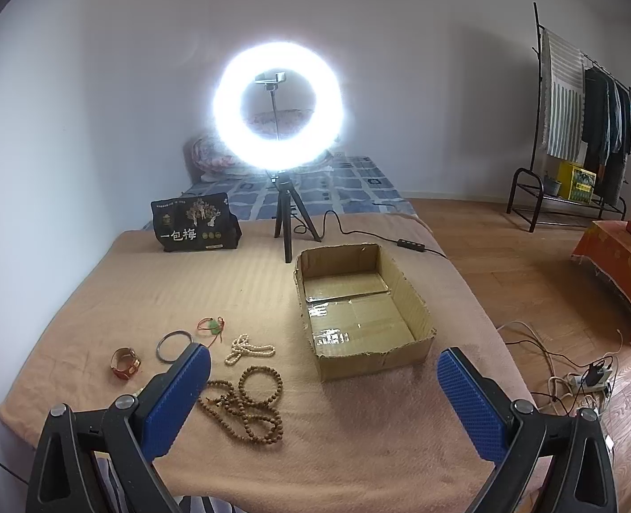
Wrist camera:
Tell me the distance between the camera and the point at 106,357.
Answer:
0.369 m
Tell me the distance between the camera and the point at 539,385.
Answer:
0.562 m
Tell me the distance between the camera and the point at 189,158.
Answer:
1.290 m
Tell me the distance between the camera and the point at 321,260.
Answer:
0.541 m
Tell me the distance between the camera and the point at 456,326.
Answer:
0.421 m
